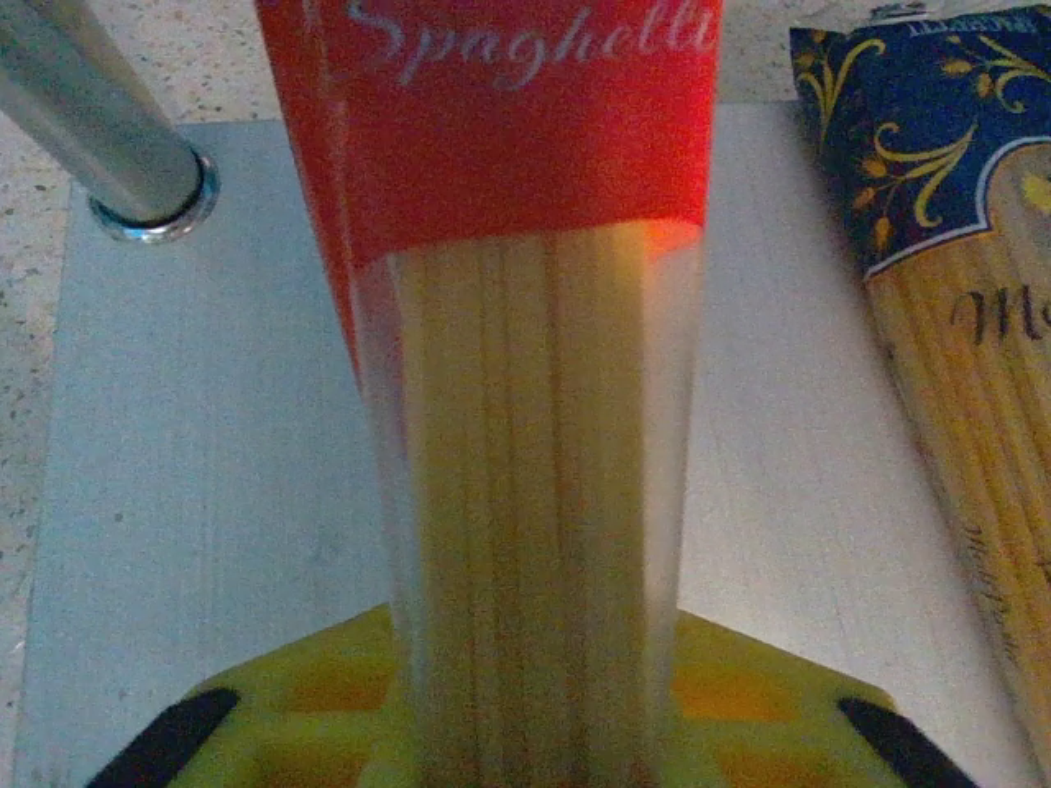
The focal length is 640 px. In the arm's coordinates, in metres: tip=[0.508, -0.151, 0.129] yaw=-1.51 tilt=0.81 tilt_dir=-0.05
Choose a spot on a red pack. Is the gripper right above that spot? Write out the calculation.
Red pack: at (526, 164)
Spot straight below the gripper: (534, 627)
Offset right in the picture ≈ -0.007 m
Offset up in the picture ≈ 0.033 m
Picture right, in the arm's axes = (cos(yaw), sin(yaw)) = (cos(-1.51), sin(-1.51)) = (0.061, -0.998)
Picture up, in the arm's axes = (-sin(yaw), cos(yaw)) = (0.998, 0.061)
Move = offset right × picture right + offset up × picture up = -0.007 × (0.061, -0.998) + 0.033 × (0.998, 0.061) = (0.033, 0.009) m
Goal = tip + move = (0.508, -0.151) + (0.033, 0.009) = (0.541, -0.142) m
Distance to move = √(0.033² + 0.009²) = 0.034 m
Lined up (within 0.02 m)? 0.034 ≥ 0.02, so no
